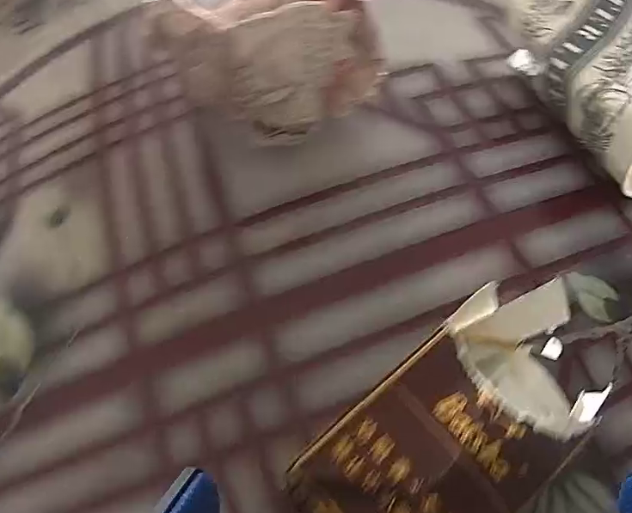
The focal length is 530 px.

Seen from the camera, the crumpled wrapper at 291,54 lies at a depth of sixteen centimetres.
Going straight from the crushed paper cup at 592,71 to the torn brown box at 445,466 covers fourteen centimetres.
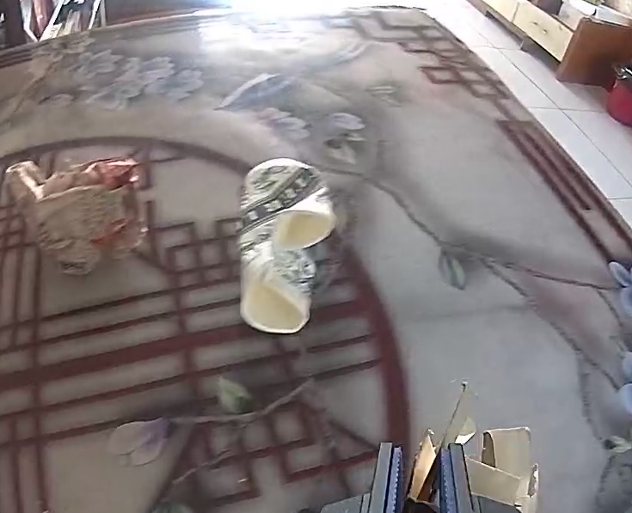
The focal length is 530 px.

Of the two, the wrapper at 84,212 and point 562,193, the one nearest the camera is the wrapper at 84,212.
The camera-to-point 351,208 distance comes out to thirty-five centimetres.
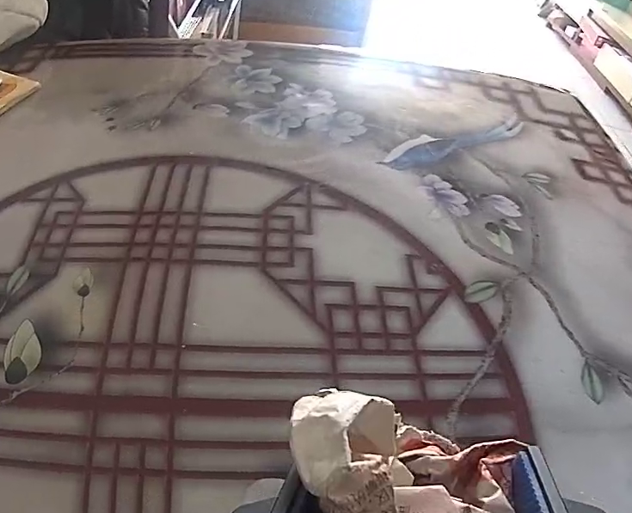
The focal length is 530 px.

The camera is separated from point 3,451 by twenty-three centimetres.
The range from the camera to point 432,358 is thirty centimetres.
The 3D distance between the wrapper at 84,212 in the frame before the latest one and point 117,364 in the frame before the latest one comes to eight centimetres.
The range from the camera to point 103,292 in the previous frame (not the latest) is twenty-nine centimetres.
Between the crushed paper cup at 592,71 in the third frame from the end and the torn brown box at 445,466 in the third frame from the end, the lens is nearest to the torn brown box.
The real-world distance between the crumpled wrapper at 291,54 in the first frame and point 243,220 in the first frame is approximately six centimetres.
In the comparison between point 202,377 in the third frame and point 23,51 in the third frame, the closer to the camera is point 202,377 in the third frame.
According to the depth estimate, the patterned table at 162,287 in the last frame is thirty-two centimetres from the camera.
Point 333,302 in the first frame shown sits seventeen centimetres from the camera.
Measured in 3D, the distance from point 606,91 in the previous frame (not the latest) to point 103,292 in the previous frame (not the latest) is two hundred seventy centimetres.
